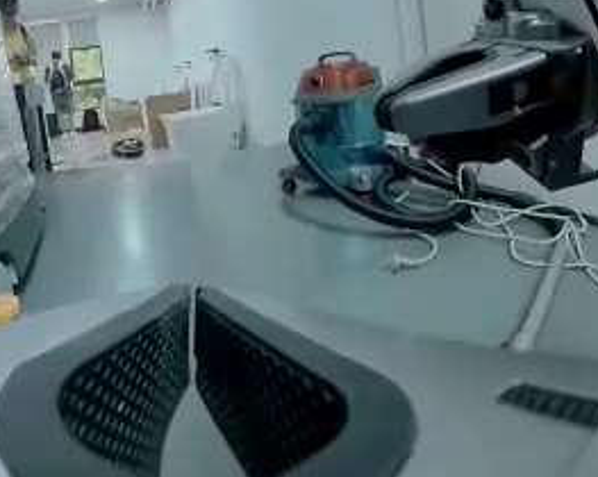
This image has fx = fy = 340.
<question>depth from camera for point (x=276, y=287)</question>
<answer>29.4 inches</answer>
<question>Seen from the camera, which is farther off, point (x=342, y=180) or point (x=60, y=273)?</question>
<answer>Point (x=342, y=180)</answer>
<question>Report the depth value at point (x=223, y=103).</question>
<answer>120.1 inches</answer>
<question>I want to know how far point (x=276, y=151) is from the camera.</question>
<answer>78.1 inches</answer>
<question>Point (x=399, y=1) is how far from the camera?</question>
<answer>42.8 inches</answer>
